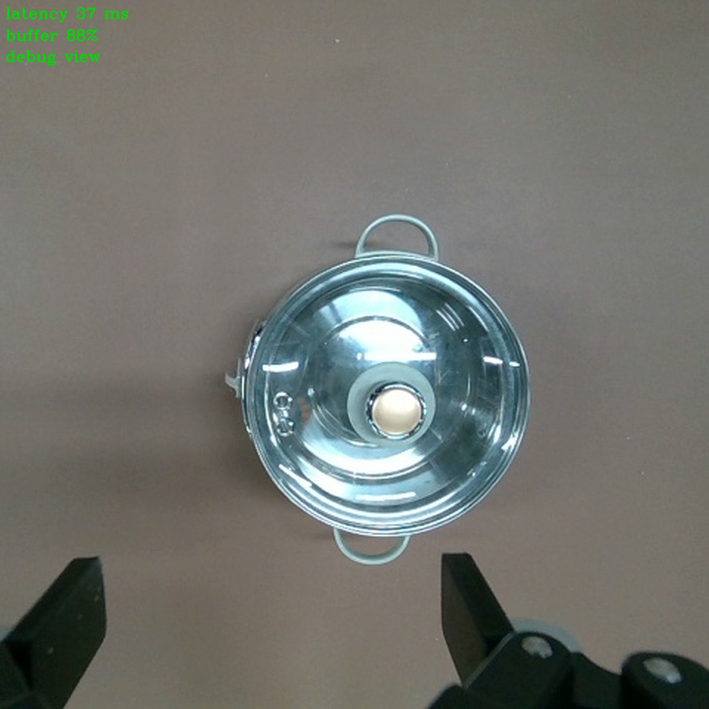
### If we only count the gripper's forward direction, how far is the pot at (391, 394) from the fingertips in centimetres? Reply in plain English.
31.0 cm or so.

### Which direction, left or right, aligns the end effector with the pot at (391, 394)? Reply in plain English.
From what I can see, right.

